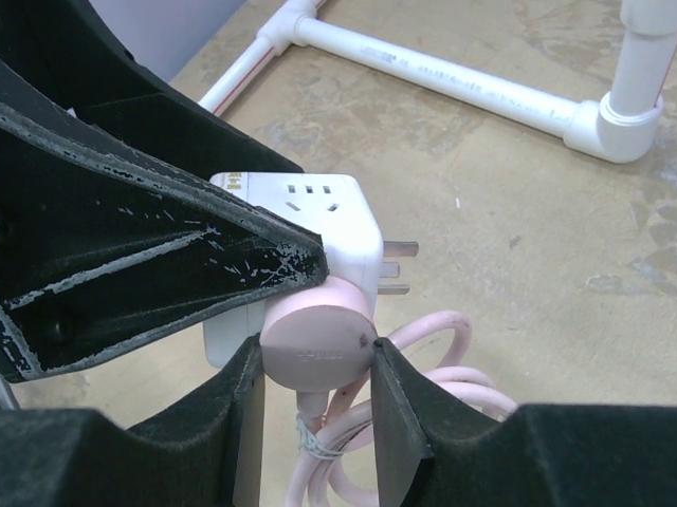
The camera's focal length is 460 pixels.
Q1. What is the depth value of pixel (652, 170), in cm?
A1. I'd estimate 31.0 cm.

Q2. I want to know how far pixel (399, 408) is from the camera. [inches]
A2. Roughly 3.4 in from the viewpoint.

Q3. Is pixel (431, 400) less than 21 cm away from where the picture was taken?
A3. yes

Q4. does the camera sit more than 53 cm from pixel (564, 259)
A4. no

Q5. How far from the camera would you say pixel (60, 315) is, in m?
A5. Roughly 0.115 m.

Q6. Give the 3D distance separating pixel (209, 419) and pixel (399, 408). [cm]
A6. ~3.5 cm

